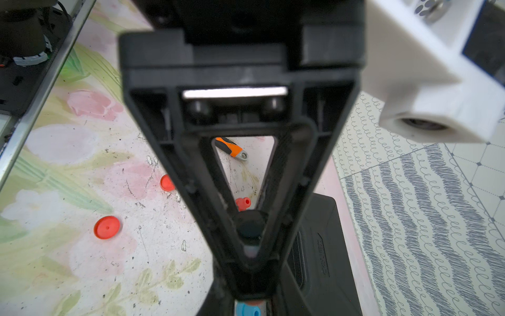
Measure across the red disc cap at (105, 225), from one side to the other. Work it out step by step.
True span: about 2.6 cm
Edge pixels: (102, 218), (111, 237)
Span in the image = sqrt((111 - 102)^2 + (237 - 218)^2) = 21 px
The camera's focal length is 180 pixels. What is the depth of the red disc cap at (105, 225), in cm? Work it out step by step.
Distance from the camera = focal length * true span / span in the image = 180 * 2.6 / 21 = 22.3 cm
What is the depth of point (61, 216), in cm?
21.4
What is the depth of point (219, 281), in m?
0.07
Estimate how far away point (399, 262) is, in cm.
46.6
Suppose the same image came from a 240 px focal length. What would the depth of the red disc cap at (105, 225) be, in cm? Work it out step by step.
Distance from the camera = focal length * true span / span in the image = 240 * 2.6 / 21 = 29.7 cm
